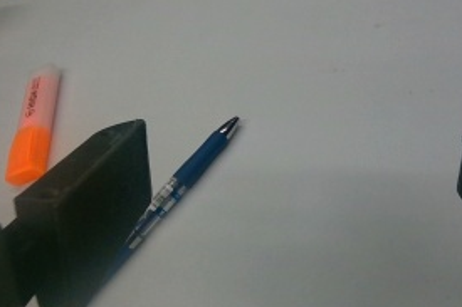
1. To pick up the orange highlighter at [29, 151], how wide is it across? Answer in a sentence.
To grasp the orange highlighter at [29, 151], the gripper must open about 25 mm.
2. Estimate, in the real 3D scene, the distance from the pen at [197, 163] to the orange highlighter at [29, 151]. Answer in a sentence.
Measured point to point, the pen at [197, 163] and the orange highlighter at [29, 151] are 131 mm apart.
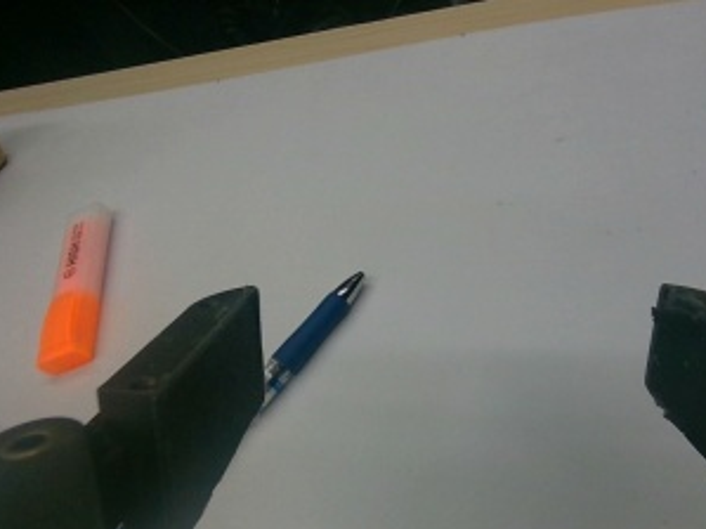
3. Estimate, in the real 3D scene, the distance from the pen at [303, 343] to the orange highlighter at [69, 331]. Answer in a sentence.
Measured point to point, the pen at [303, 343] and the orange highlighter at [69, 331] are 128 mm apart.
